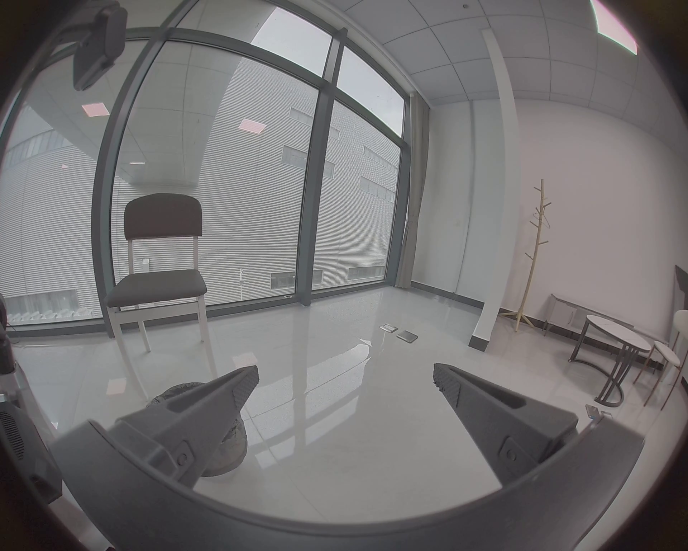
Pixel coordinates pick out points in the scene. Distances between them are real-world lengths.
The distance of point (390, 223) from point (309, 198) is about 4.6 ft.
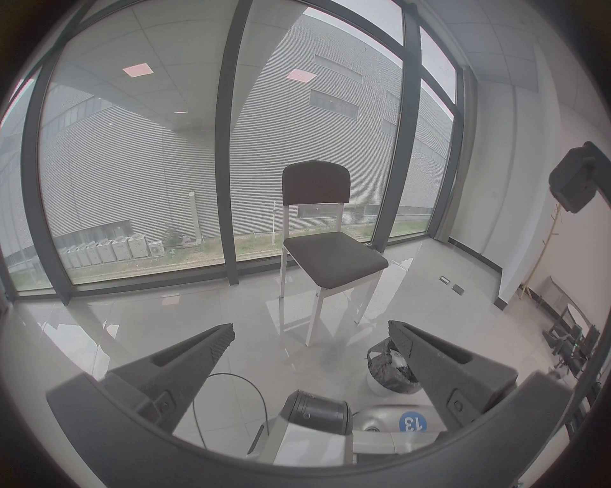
The distance of point (258, 97) from point (381, 241) is about 5.4 ft.
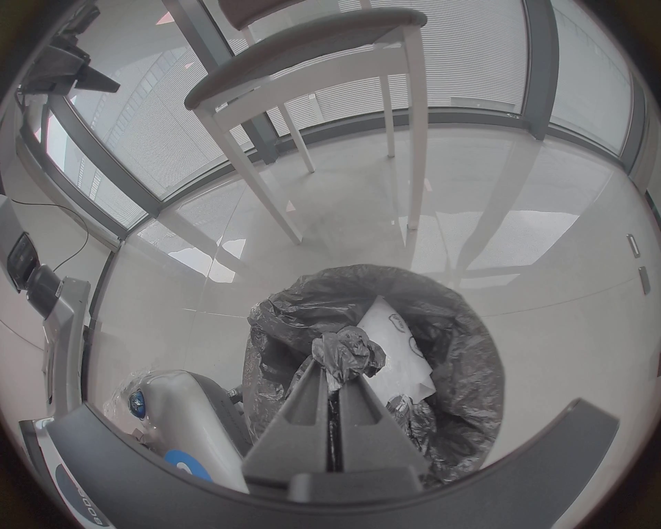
The distance of point (389, 284) from point (246, 200) is about 2.7 ft.
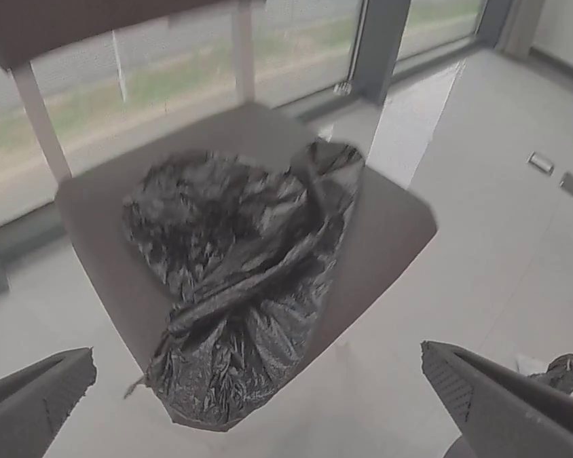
The distance of point (358, 192) from point (523, 184) is about 3.6 ft.
